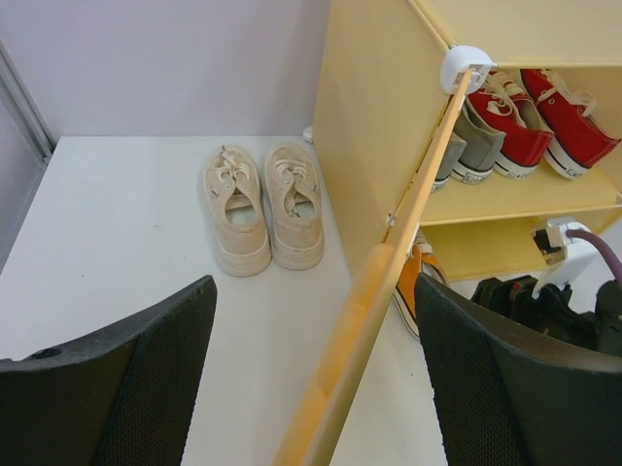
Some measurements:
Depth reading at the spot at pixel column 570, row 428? 5.8 centimetres
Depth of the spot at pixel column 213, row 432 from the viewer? 42.7 centimetres
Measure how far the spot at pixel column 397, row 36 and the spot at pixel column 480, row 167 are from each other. 20.0 centimetres
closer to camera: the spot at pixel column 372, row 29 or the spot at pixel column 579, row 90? The spot at pixel column 372, row 29
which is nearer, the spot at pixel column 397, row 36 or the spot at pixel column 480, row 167 The spot at pixel column 397, row 36
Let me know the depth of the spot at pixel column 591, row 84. 50.6 centimetres
